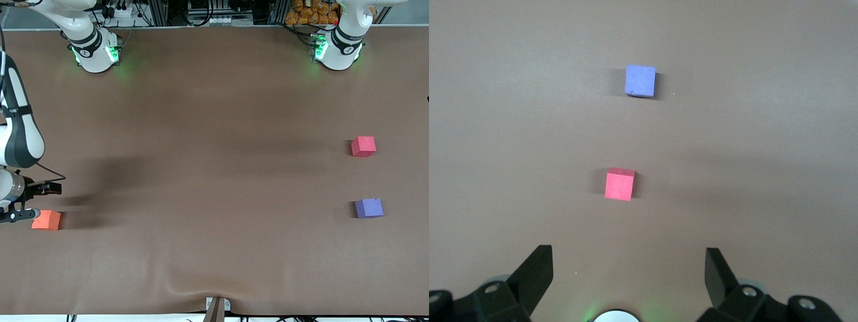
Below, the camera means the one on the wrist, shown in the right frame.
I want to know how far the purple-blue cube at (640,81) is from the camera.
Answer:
Estimated at 549 mm.
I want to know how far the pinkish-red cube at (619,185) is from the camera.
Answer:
Estimated at 593 mm.
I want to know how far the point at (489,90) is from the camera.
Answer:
Estimated at 610 mm.
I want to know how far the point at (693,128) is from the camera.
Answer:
Estimated at 626 mm.
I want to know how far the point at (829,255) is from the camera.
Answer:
Estimated at 687 mm.
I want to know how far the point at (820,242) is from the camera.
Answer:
Estimated at 680 mm.
